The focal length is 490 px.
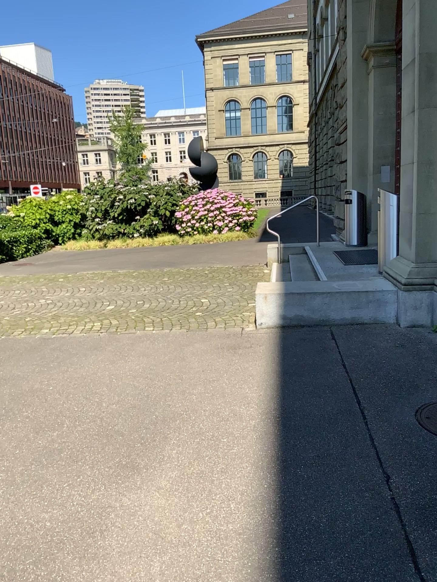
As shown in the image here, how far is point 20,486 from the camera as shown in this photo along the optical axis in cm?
266

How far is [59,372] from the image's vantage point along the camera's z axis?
4324 mm

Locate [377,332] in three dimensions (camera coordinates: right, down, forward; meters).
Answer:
(1.63, 0.48, 4.93)

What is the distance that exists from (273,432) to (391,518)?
1.00 metres

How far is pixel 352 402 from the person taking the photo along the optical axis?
3.41 metres

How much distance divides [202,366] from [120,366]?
76 cm

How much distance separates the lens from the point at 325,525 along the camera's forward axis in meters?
2.21

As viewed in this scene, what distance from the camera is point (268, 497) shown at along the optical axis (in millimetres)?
2461

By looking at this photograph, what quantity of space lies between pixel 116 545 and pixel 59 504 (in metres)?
0.48

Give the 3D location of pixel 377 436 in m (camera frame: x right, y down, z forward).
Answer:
(0.97, 0.92, 2.95)

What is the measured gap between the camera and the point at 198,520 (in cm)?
232

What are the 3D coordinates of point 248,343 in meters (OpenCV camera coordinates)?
(0.31, 0.60, 4.95)

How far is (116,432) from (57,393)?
2.99 ft

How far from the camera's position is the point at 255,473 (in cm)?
269

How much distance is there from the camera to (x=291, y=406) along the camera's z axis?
342cm

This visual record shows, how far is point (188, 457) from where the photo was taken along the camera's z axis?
2887 mm

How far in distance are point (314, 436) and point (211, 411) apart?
790mm
